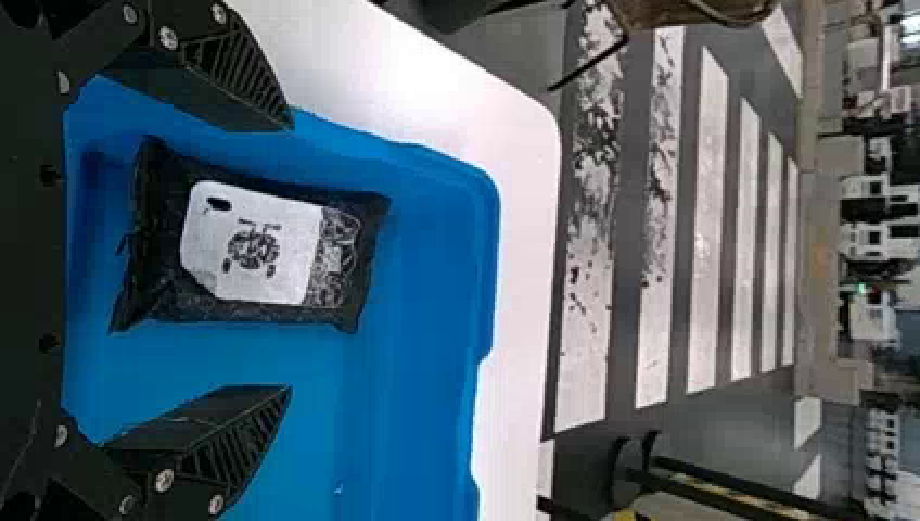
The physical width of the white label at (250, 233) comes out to 2.6 in.
